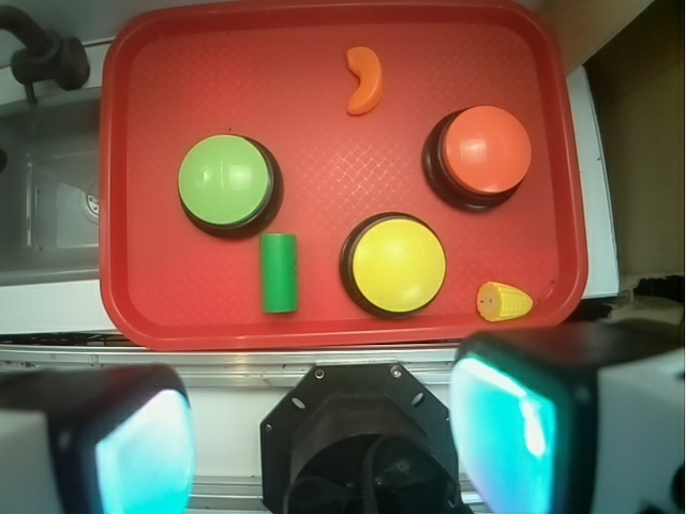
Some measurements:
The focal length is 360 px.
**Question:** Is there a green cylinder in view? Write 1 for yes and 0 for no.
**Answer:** 1

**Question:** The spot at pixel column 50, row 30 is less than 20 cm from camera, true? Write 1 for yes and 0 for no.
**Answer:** 0

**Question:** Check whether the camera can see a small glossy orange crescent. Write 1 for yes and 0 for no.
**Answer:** 1

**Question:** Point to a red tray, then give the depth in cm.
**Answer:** column 149, row 140, 30.8 cm

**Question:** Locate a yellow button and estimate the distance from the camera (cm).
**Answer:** column 394, row 266, 27.3 cm

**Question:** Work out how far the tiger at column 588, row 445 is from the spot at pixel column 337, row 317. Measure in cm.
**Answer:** Tiger not found.

